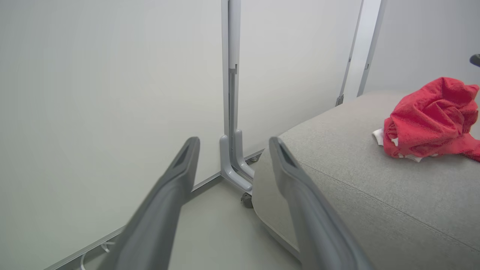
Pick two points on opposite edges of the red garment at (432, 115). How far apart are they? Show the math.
Real size: about 14.5 cm
Edge pixels: (431, 155), (434, 80)
Size in the image = sqrt((434 - 431)^2 + (155 - 80)^2) = 75 px
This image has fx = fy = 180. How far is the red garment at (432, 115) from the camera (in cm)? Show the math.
Depth = focal length * real size / size in the image = 180 * 14.5 / 75 = 34.8 cm
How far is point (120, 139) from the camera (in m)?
0.465
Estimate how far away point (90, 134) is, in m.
0.416
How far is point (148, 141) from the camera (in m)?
0.518
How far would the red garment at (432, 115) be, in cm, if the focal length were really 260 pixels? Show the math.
Depth = focal length * real size / size in the image = 260 * 14.5 / 75 = 50.3 cm
